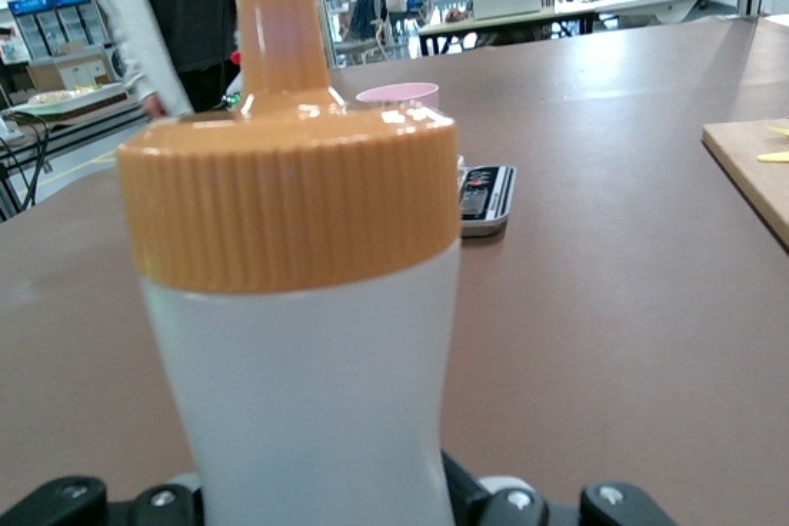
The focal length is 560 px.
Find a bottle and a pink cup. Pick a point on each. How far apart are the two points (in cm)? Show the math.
Bottle: at (295, 215), depth ≈ 6.5 cm
Pink cup: at (376, 96), depth ≈ 51.0 cm
Offset across the image ≈ 13.4 cm
Depth offset = 51.0 − 6.5 = 44.5 cm
Total distance = √(offset across the image² + depth offset²) = √(13.4² + 44.5²) = 46.5 cm
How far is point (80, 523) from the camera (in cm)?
9.6
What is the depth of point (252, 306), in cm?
6.9
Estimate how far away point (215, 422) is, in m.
0.078
